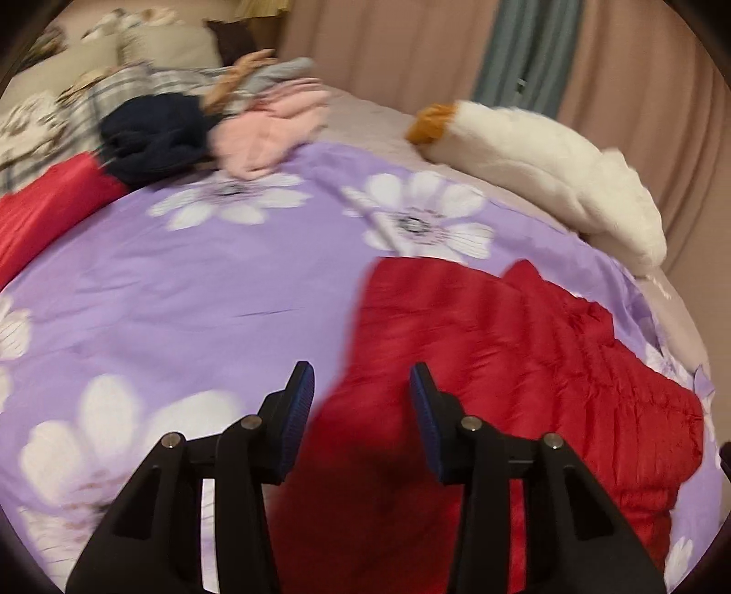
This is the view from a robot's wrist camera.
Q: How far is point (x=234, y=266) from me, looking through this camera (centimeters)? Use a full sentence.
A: The camera is separated from point (x=234, y=266) by 26.7 centimeters.
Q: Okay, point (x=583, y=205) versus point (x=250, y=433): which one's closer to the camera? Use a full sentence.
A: Of point (x=583, y=205) and point (x=250, y=433), nearest the camera position is point (x=250, y=433).
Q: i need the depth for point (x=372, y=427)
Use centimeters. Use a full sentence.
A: Point (x=372, y=427) lies at roughly 14.2 centimeters from the camera.
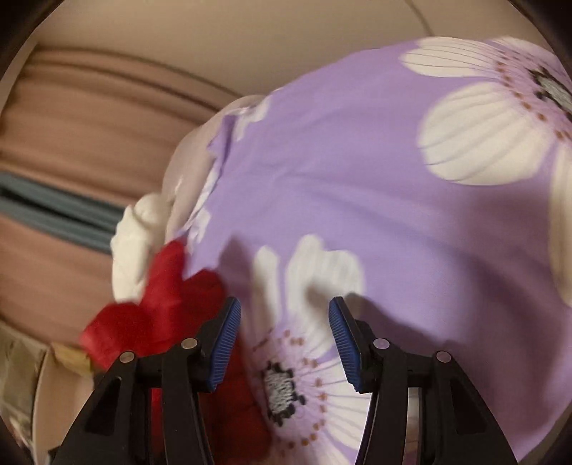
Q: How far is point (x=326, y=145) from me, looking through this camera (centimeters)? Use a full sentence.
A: The camera is separated from point (x=326, y=145) by 18.3 centimeters.
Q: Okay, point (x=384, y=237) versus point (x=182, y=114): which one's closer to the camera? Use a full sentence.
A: Of point (x=384, y=237) and point (x=182, y=114), nearest the camera position is point (x=384, y=237).
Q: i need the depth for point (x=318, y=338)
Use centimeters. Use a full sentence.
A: Point (x=318, y=338) lies at roughly 14.0 centimeters from the camera.
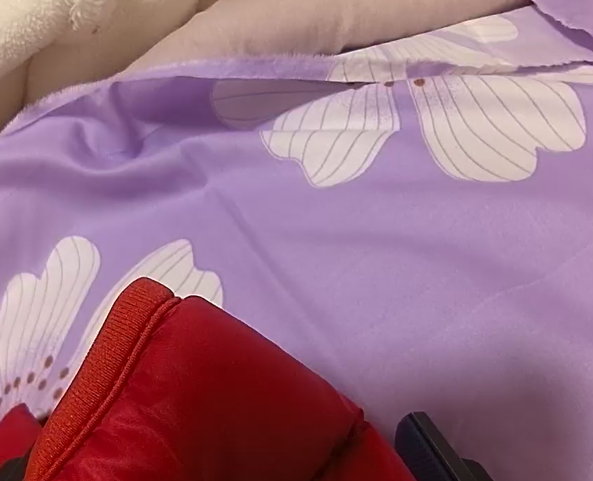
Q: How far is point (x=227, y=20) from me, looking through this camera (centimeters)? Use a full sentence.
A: The camera is separated from point (x=227, y=20) by 24.8 centimeters.
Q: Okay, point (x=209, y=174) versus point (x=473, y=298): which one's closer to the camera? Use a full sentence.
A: Of point (x=209, y=174) and point (x=473, y=298), nearest the camera position is point (x=473, y=298).
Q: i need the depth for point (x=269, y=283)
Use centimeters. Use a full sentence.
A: Point (x=269, y=283) lies at roughly 16.6 centimeters from the camera.
